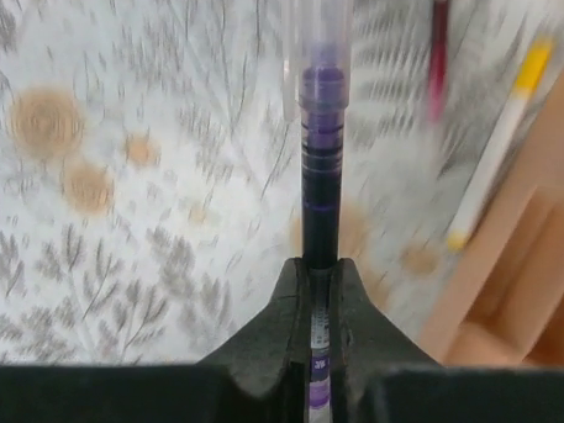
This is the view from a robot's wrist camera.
Prompt: Give the depth of the spot at pixel (x=49, y=233) relative to the camera. In metres, please. Reply in plain English.
Response: From the viewpoint of this photo, the spot at pixel (x=49, y=233) is 0.321m away.

Prompt: Distance between the spot at pixel (x=555, y=216) and the spot at pixel (x=25, y=252) please
In metres, please. Reply in plain English.
Response: The Euclidean distance from the spot at pixel (x=555, y=216) to the spot at pixel (x=25, y=252) measures 0.300m.

Prompt: Now find how far the spot at pixel (x=15, y=326) is from the spot at pixel (x=217, y=107). In metres, please. Reply in plain English.
Response: The estimated distance from the spot at pixel (x=15, y=326) to the spot at pixel (x=217, y=107) is 0.179m.

Prompt: Find out if the spot at pixel (x=493, y=190) is farther than 0.2m from the camera
Response: yes

Prompt: What is the depth separation between the spot at pixel (x=555, y=216) and the spot at pixel (x=15, y=326), the farther of the two? In metres, please. Reply in plain English.
Response: The spot at pixel (x=15, y=326) is more remote from the camera than the spot at pixel (x=555, y=216) by 0.059m.

Prompt: Let me know the depth of the spot at pixel (x=217, y=107). In metres, please. Reply in plain English.
Response: Seen from the camera, the spot at pixel (x=217, y=107) lies at a depth of 0.302m.

Prompt: So how far away from us is the spot at pixel (x=25, y=252) in this picture? In metres, please. Reply in plain English.
Response: The spot at pixel (x=25, y=252) is at a depth of 0.323m.

Prompt: How far off is the spot at pixel (x=447, y=183) from whoever took this picture? In metres, please. Reply in plain English.
Response: The camera sees the spot at pixel (x=447, y=183) at a depth of 0.304m.

